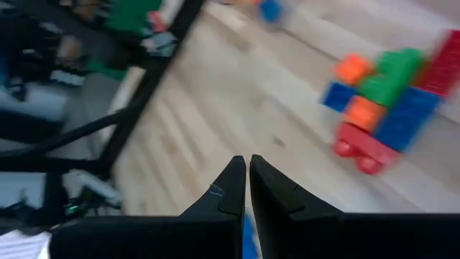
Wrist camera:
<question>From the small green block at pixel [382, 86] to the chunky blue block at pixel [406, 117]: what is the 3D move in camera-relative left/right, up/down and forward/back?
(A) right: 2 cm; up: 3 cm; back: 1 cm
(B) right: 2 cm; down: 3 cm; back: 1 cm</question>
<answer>B</answer>
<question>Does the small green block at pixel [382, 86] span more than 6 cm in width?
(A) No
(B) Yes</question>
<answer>A</answer>
